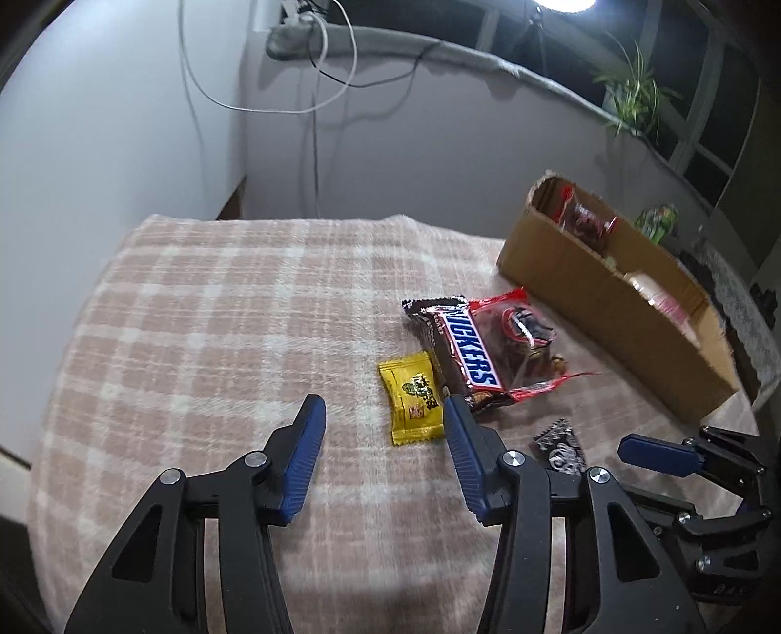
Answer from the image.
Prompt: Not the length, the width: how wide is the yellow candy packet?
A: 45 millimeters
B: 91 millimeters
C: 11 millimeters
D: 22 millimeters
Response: D: 22 millimeters

